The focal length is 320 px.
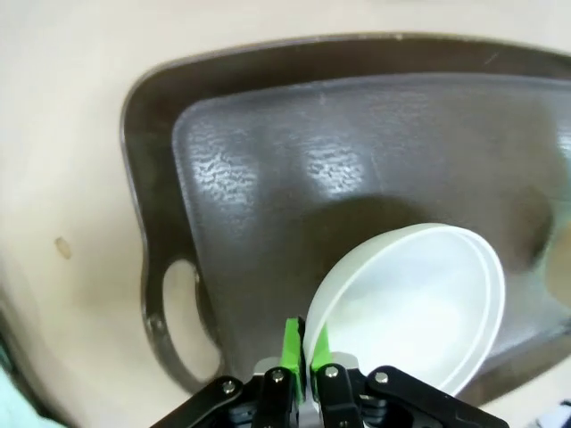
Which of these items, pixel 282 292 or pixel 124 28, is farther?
pixel 282 292

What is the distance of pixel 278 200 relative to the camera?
0.590 ft

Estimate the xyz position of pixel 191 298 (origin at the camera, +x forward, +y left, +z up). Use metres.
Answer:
(0.185, 0.054, -0.046)

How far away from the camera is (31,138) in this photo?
140mm

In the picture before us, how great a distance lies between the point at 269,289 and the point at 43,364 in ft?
0.600

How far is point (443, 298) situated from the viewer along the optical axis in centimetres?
16.4

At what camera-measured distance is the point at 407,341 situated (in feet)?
0.558

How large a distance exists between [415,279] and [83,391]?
0.805 feet

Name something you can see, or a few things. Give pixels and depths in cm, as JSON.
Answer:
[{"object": "tray", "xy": [268, 178], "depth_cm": 17.5}, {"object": "bowl", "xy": [420, 303], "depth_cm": 16.5}]

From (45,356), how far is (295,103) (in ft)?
0.790

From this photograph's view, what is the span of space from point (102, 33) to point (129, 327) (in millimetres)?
175

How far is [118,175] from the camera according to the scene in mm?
157

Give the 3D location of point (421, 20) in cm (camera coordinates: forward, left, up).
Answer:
(16.4, -8.9, 12.7)

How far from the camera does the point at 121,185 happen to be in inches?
6.26

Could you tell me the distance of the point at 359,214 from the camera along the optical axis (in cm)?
18.8

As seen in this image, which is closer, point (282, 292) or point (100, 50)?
point (100, 50)

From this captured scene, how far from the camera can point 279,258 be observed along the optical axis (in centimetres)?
18.8
